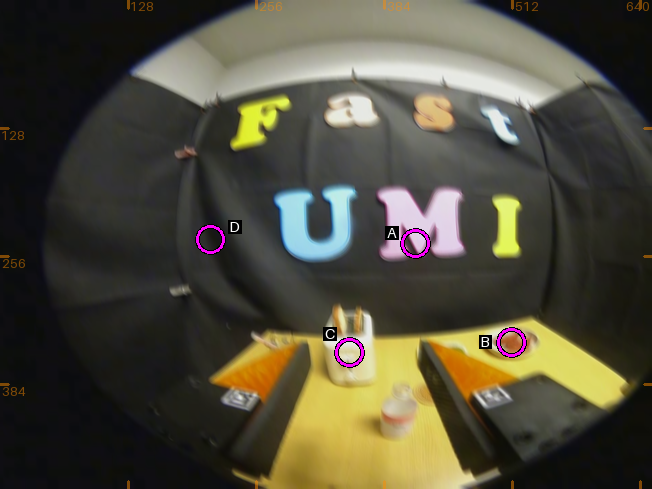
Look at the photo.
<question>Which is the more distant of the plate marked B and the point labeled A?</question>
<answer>the point labeled A</answer>
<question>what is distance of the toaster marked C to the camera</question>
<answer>43.5 centimeters</answer>
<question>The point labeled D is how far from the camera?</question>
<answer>86.0 centimeters</answer>
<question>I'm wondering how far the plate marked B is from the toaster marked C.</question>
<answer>52.1 centimeters</answer>
